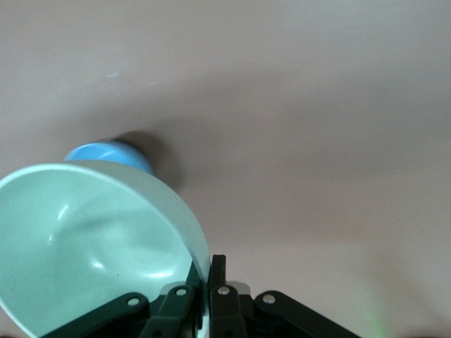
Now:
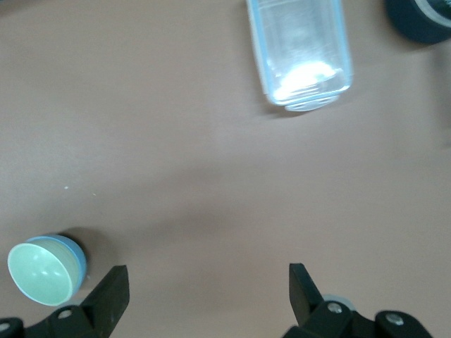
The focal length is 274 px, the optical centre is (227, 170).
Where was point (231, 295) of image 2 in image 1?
[348, 222]
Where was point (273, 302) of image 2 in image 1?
[409, 234]
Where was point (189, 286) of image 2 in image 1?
[290, 209]
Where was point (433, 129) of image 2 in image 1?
out of view
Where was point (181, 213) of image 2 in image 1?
[287, 108]
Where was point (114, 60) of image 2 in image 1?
out of view
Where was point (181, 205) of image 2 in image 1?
[288, 96]
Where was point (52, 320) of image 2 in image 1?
on the gripper
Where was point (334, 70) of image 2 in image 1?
out of view
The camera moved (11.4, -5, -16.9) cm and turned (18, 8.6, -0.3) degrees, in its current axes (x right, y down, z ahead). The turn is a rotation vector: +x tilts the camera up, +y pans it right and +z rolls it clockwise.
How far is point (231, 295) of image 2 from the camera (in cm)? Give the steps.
In image 1: (348, 222)
Lens distortion: small
Without the rotation = (348, 222) rotated by (-18, -8.6, 0.3) degrees = (312, 315)
Parallax in x = 312 - 231 = 81 px
Pixels from centre = 312 - 227 = 85 px
Depth = (focal length · move right - pixels from centre · move ahead) / parallax = (274 · 11.4 - 85 · (-16.9)) / 81 = (3123.6 - (-1436.5)) / 81 = 4560.1 / 81 = 56.3 cm
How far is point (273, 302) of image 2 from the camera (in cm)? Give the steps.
In image 1: (409, 234)
Lens distortion: small
Without the rotation = (409, 234) rotated by (-18, -8.6, 0.3) degrees = (373, 326)
Parallax in x = 373 - 273 = 100 px
Pixels from centre = 373 - 227 = 146 px
Depth = (focal length · move right - pixels from centre · move ahead) / parallax = (274 · 11.4 - 146 · (-16.9)) / 100 = (3123.6 - (-2467.4)) / 100 = 5591 / 100 = 55.9 cm
